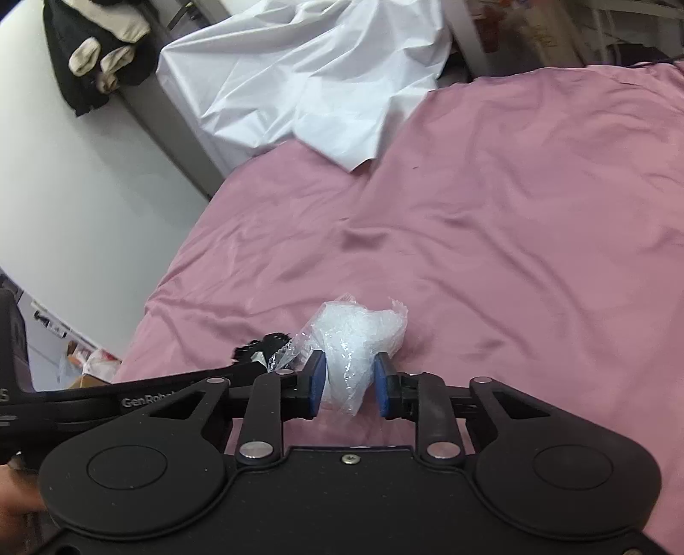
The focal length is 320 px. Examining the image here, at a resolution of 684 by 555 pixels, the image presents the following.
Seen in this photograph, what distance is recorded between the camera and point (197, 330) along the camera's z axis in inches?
12.31

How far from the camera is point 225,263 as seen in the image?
14.79 inches

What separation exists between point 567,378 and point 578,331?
1.11 inches

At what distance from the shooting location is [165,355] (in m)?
0.329

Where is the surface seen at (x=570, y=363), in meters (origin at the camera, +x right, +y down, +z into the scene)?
(0.102, 0.038, 0.118)

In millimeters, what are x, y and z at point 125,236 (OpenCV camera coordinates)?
(-1006, -202, 1163)

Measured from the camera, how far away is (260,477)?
0.049 meters

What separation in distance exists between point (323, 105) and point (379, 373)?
516 mm

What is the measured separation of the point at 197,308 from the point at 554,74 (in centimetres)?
51.7

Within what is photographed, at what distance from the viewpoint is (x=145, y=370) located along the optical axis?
1.106 ft

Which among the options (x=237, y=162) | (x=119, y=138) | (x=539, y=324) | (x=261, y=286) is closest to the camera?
(x=539, y=324)

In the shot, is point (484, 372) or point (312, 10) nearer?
point (484, 372)

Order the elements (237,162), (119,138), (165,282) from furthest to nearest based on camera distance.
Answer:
(119,138) → (237,162) → (165,282)

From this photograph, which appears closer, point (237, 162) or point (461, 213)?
point (461, 213)

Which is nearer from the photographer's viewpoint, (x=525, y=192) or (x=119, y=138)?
(x=525, y=192)

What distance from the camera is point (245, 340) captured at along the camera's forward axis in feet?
0.873

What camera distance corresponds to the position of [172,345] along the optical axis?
0.331 meters

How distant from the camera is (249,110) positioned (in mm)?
550

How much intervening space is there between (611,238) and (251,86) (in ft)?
2.210

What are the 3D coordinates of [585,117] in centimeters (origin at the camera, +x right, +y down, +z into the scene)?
(22.7, -15.9, 21.5)

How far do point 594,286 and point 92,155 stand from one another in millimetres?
1627

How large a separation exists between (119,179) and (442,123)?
143.4 centimetres

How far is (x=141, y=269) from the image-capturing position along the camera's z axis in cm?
123.4
